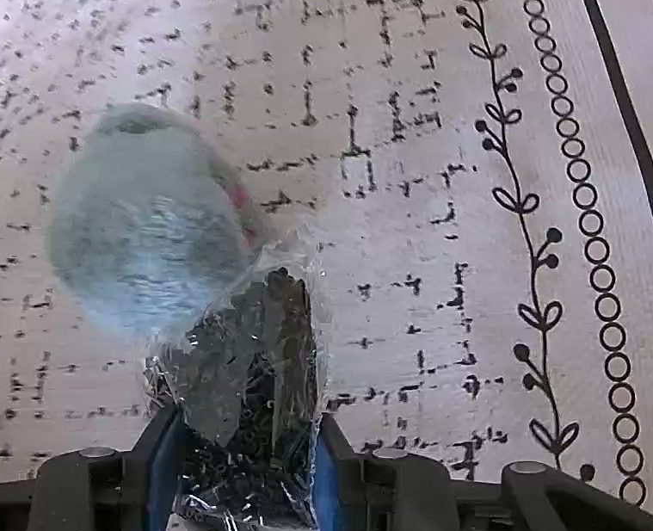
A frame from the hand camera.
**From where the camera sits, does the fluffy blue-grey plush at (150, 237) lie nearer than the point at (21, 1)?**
Yes

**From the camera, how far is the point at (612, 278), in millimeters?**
224 mm

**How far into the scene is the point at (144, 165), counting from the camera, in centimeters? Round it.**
22 cm

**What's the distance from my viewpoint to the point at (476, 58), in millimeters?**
276 mm

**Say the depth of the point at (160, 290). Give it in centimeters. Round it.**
20 cm

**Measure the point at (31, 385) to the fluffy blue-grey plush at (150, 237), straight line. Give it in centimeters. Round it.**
14 cm

